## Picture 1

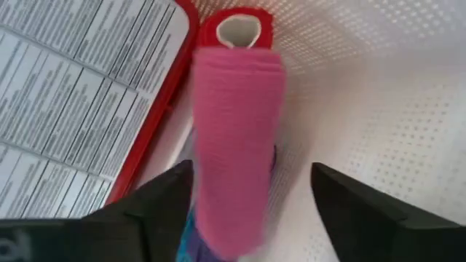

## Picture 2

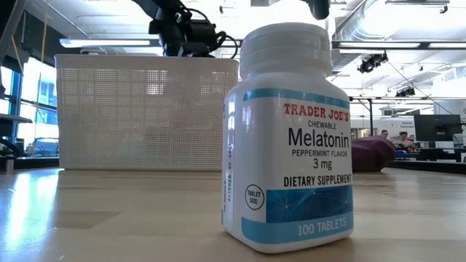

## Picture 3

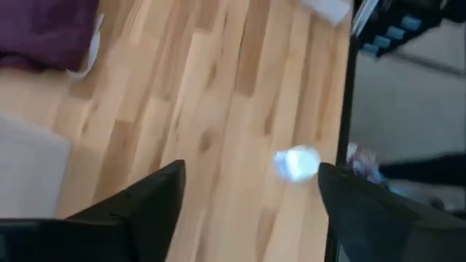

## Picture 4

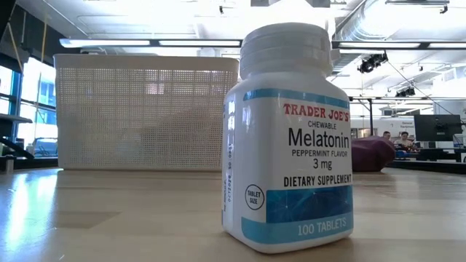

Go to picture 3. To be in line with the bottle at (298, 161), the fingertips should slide 3 inches right.
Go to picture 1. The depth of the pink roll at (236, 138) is 5 inches.
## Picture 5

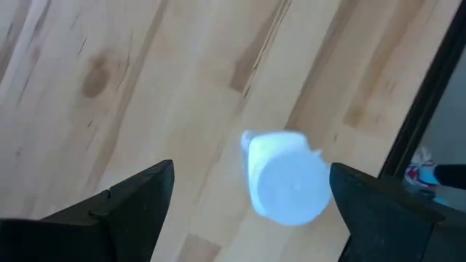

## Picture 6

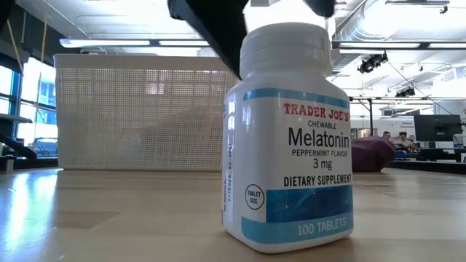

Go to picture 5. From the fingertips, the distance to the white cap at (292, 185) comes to 1 inch.
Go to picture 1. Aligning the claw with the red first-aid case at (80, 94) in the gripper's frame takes 4 inches left and 1 inch up.
